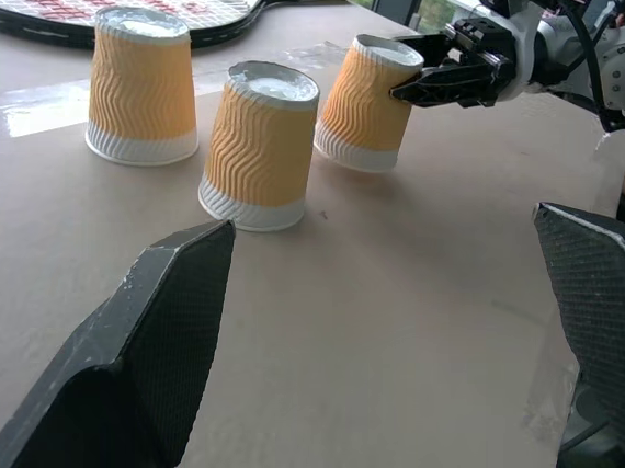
Q: Figure out the length of the cup seen at (141, 125). Answer in centimetres.
A: roughly 10.0 cm
Q: please estimate depth for the cup seen at (141, 125)
Answer in centimetres.
A: roughly 27.7 cm
